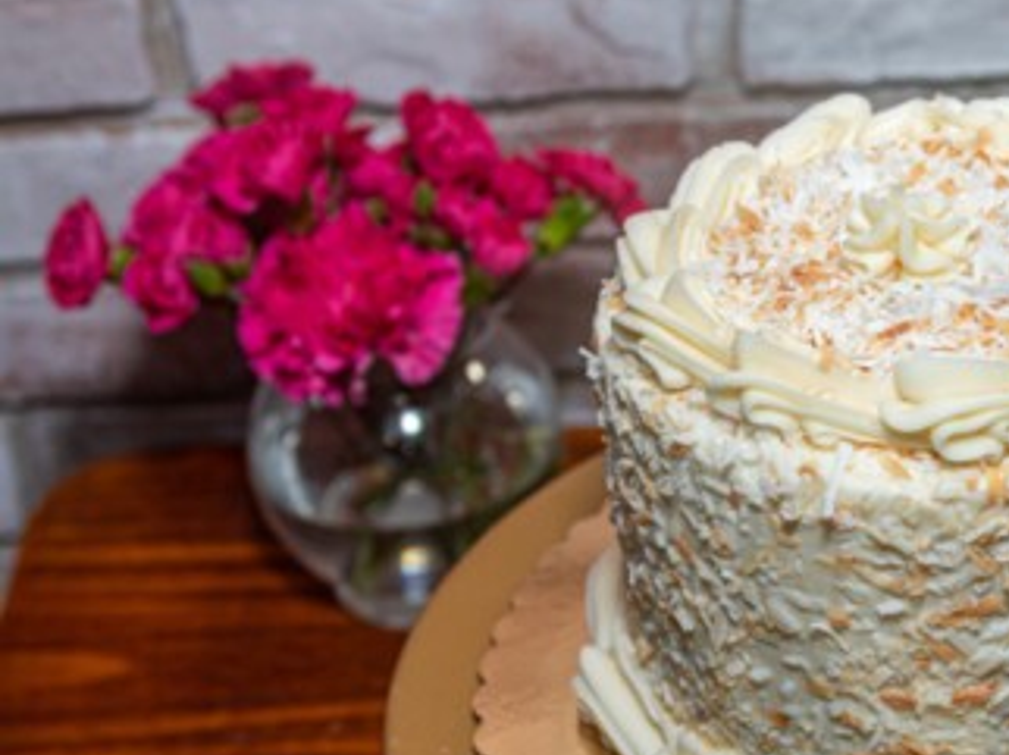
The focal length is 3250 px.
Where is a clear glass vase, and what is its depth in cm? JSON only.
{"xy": [405, 471], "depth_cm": 110.1}
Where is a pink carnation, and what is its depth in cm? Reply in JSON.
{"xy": [349, 308], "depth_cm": 102.0}
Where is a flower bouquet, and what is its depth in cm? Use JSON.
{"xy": [358, 308], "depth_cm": 102.1}
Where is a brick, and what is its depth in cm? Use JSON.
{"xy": [452, 29], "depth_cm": 113.0}
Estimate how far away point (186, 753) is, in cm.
104.9
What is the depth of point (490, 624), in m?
0.940
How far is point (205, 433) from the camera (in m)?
1.229
